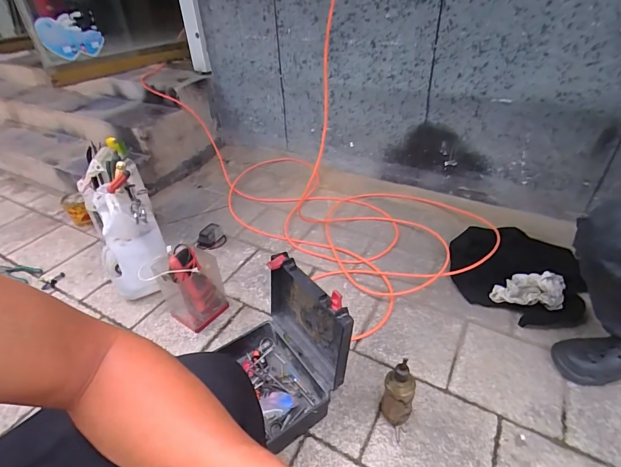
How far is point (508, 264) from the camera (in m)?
1.053
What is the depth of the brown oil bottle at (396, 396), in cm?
78.1
